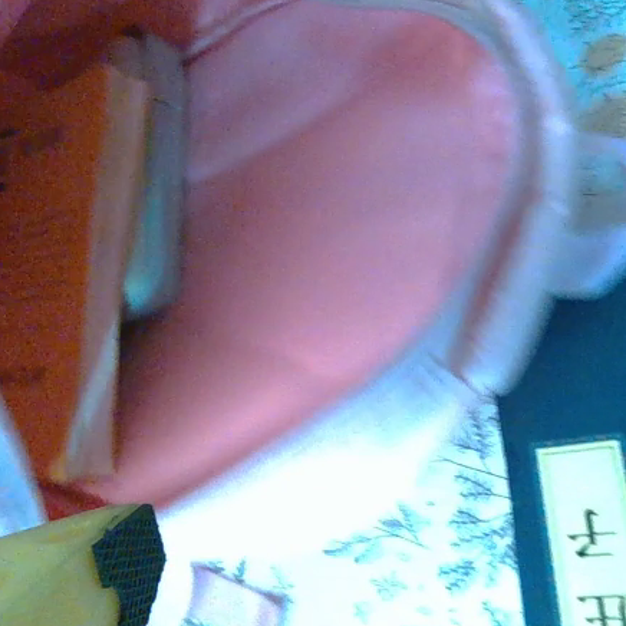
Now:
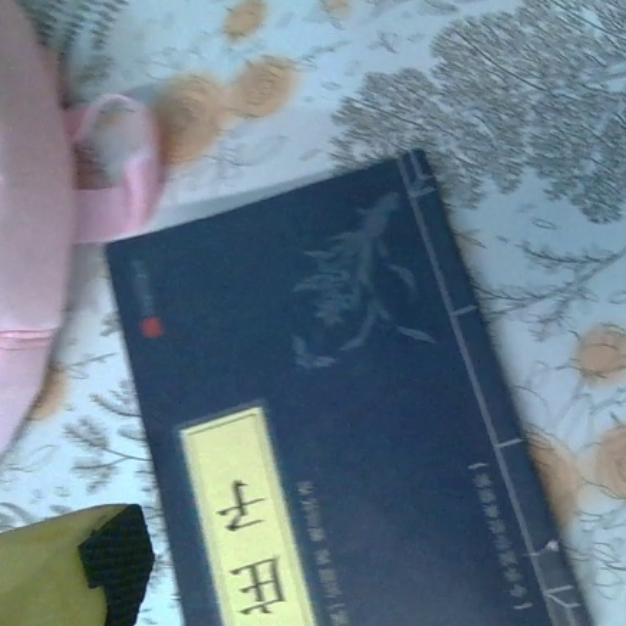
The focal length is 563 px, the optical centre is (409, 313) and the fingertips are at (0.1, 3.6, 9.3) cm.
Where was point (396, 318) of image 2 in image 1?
out of view
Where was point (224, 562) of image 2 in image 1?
[571, 586]
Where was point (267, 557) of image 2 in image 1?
[616, 593]
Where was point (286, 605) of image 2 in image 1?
out of view
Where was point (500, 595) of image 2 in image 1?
out of view
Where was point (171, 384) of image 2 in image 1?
[532, 403]
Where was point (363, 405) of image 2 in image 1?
out of view
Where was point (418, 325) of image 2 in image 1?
out of view
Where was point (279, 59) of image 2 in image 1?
out of view
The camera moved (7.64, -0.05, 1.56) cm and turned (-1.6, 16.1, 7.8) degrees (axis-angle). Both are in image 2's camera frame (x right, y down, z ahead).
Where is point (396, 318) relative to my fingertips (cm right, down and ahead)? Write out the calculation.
Same point in image 1: out of view, so can't triangulate
Depth by eye ~ 20.6 cm
Right of the camera = (x - centre x) * depth / focal length = (396 - 409) * 20.6 / 563 = -0.5 cm
Down from the camera = (y - centre y) * depth / focal length = (318 - 313) * 20.6 / 563 = 0.2 cm
Offset = (right, down, depth) - fingertips = (-0.5, 0.2, 20.6) - (0.1, 3.6, 9.3) = (-0.6, -3.4, 11.3) cm
Is that point where the fingertips would close? no
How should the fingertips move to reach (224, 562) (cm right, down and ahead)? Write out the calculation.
Same point in image 1: (571, 586)
Lens distortion: small
Corrected for the turn = (571, 586) rotated by (1.6, -16.1, -7.8) degrees = (440, 542)
Parallax in x = 440 - 224 = 216 px
Pixels from centre = 440 - 409 = 31 px
Depth = (focal length * move right - pixels from centre * move ahead) / parallax = (563 * 7.64 - 31 * 1.56) / 216 = (4301.32 - 48.36) / 216 = 4252.96 / 216 = 19.7 cm
Right of the camera = (x - centre x) * depth / focal length = (224 - 409) * 19.7 / 563 = -6.5 cm
Down from the camera = (y - centre y) * depth / focal length = (562 - 313) * 19.7 / 563 = 8.7 cm
Offset = (right, down, depth) - fingertips = (-6.5, 8.7, 19.7) - (0.1, 3.6, 9.3) = (-6.6, 5.1, 10.4) cm
Is that point where the fingertips would close? no
